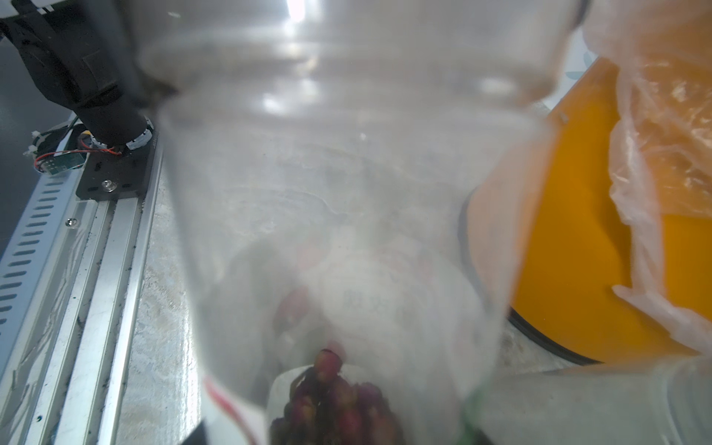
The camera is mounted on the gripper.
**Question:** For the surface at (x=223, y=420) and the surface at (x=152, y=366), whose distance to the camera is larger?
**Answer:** the surface at (x=152, y=366)

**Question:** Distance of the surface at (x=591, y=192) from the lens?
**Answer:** approx. 15.1 cm

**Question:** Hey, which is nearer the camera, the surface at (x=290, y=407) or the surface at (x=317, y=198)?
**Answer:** the surface at (x=290, y=407)

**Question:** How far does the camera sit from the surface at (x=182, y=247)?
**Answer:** approx. 26.7 cm

